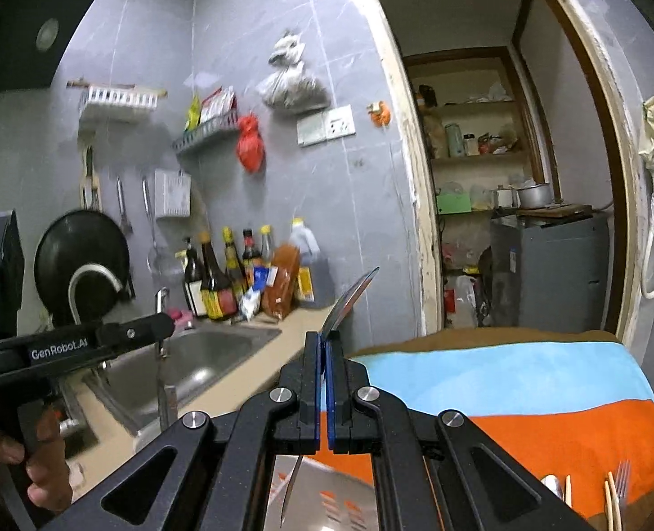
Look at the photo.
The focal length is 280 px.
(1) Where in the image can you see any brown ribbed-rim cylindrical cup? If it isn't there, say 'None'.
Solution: None
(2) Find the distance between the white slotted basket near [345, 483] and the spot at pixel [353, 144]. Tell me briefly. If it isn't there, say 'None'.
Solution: Around 73.8 centimetres, point to point.
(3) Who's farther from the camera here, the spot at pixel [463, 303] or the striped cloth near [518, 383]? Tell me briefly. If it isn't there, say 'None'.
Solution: The spot at pixel [463, 303] is farther.
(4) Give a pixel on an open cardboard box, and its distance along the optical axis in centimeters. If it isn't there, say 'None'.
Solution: None
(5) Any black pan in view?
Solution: Yes.
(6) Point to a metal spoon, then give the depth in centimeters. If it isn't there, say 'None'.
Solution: [350, 299], 12.4 centimetres
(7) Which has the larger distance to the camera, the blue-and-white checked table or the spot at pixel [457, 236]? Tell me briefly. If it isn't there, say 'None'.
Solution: None
